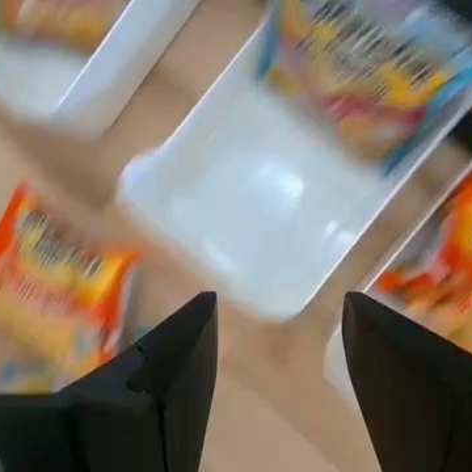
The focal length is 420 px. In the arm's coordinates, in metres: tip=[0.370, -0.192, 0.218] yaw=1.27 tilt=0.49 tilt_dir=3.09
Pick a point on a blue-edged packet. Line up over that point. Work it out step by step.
Blue-edged packet: pixel (375, 66)
Where the gripper would land: (292, 298)
Gap right in the picture ≈ 0.051 m
Gap up in the picture ≈ 0.137 m
Picture right, in the arm's axes = (cos(yaw), sin(yaw)) = (cos(1.27), sin(1.27)) = (0.296, 0.955)
Picture up, in the arm's axes = (-sin(yaw), cos(yaw)) = (-0.955, 0.296)
Move = gap right × picture right + gap up × picture up = 0.051 × (0.296, 0.955) + 0.137 × (-0.955, 0.296) = (-0.116, 0.089) m
New position = tip + move = (0.370, -0.192) + (-0.116, 0.089) = (0.254, -0.103) m
Length of the move = √((-0.116)² + 0.089²) = 0.146 m
Lined up before the move (within 0.02 m)? 0.146 ≥ 0.02, so no
